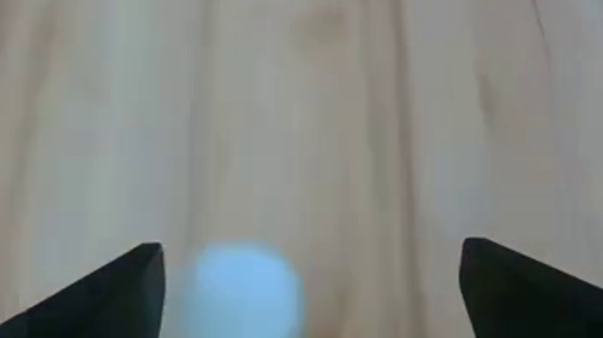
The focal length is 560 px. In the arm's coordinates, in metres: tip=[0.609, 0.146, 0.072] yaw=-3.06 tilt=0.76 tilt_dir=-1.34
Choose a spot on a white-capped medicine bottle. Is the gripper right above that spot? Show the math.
White-capped medicine bottle: at (239, 309)
Spot straight below the gripper: (320, 313)
Gap right in the image ≈ -0.015 m
Gap up in the image ≈ -0.008 m
Image right, in the arm's axes = (cos(yaw), sin(yaw)) = (cos(-3.06), sin(-3.06)) = (-0.997, -0.082)
Image up, in the arm's axes = (-sin(yaw), cos(yaw)) = (0.082, -0.997)
Move = gap right × image right + gap up × image up = -0.015 × (-0.997, -0.082) + (-0.008) × (0.082, -0.997) = (0.014, 0.009) m
Goal = tip + move = (0.609, 0.146) + (0.014, 0.009) = (0.623, 0.155) m
Length of the move = √(0.014² + 0.009²) = 0.017 m
Lined up (within 0.02 m)? 0.017 < 0.02, so yes
